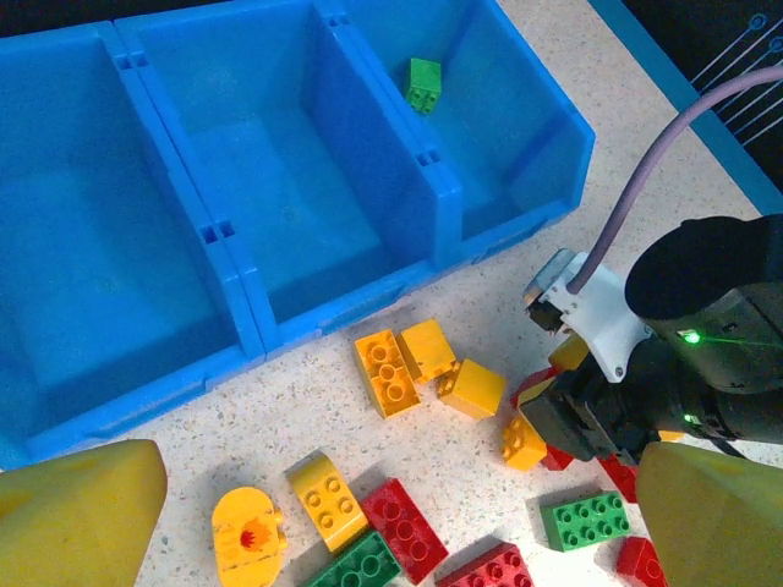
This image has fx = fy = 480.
[request] Trimming the image upward from its lower edge, which of the green brick at x=582, y=522 or the yellow brick at x=471, y=388 is the first to be trimmed off?
[1] the yellow brick [2] the green brick
[reply] 2
[request] To drag the green brick at x=582, y=522 toward the middle of the image, which side of it do you hold, right or left?
[1] right [2] left
[reply] 2
[request] With y growing downward, would a filter keeping objects whose y is smaller than the y of the yellow brick at x=471, y=388 keep the red lego at x=389, y=508?
[1] no [2] yes
[reply] 1
[request] Which way could the red lego at x=389, y=508 slide in the image and risk hitting the green brick at x=582, y=522, left or right?
[1] right [2] left
[reply] 1
